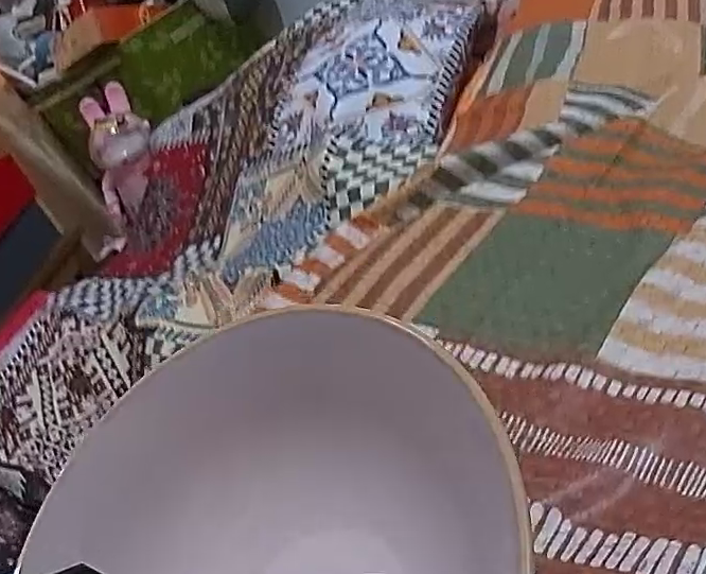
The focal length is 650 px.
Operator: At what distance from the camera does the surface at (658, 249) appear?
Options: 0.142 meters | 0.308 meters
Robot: 0.308 meters
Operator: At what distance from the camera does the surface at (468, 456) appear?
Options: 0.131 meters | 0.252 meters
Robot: 0.131 meters
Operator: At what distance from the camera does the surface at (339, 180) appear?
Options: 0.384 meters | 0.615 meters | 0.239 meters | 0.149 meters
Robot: 0.615 meters
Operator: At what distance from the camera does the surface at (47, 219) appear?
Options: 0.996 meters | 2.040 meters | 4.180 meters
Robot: 0.996 meters
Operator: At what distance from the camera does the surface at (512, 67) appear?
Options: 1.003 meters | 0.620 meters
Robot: 0.620 meters
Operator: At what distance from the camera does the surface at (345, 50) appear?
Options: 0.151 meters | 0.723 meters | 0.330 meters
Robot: 0.723 meters
